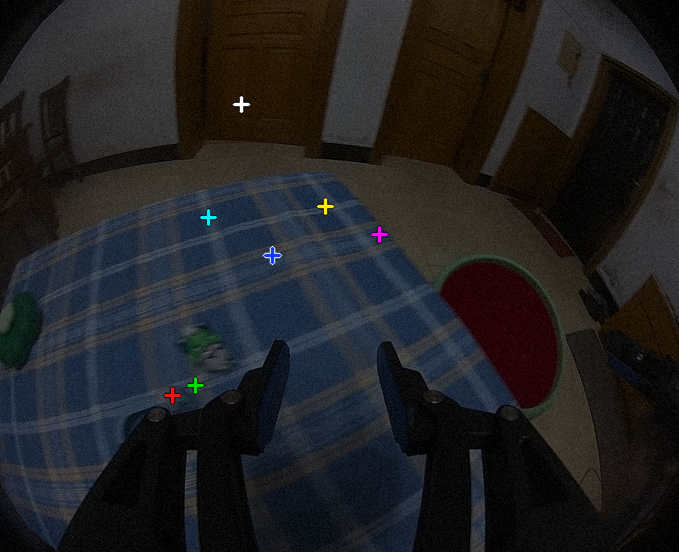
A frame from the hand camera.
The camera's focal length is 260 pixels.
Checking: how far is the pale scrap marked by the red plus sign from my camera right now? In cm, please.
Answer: 15.0
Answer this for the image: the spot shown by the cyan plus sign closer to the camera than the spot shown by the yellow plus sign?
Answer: Yes.
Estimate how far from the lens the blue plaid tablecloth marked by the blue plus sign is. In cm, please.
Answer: 25.2
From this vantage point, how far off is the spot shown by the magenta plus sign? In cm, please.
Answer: 30.0
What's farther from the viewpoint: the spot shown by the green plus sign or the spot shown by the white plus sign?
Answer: spot shown by the white plus sign
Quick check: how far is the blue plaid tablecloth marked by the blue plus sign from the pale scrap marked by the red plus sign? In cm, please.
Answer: 16.0
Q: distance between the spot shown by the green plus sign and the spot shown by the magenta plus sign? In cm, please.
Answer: 24.6
